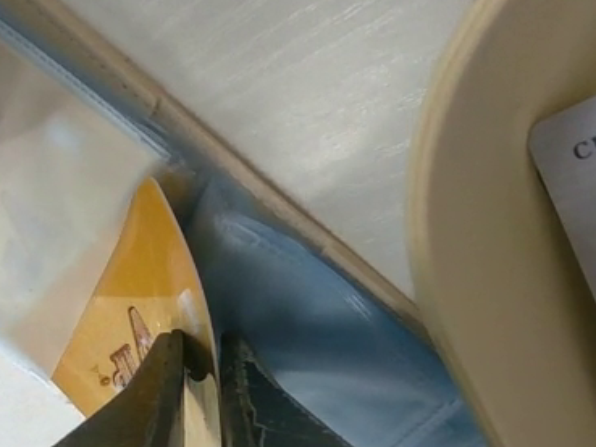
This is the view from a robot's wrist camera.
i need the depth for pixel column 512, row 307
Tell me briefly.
About 90 mm.
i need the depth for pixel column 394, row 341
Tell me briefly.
About 131 mm.
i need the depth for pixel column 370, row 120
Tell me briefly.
About 120 mm.
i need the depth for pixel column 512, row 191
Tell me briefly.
About 98 mm.
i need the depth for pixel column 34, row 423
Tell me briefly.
About 213 mm.
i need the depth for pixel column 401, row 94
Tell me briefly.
About 115 mm.
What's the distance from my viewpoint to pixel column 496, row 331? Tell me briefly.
Close to 85 mm.
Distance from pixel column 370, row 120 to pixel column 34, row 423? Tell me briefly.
It's about 157 mm.
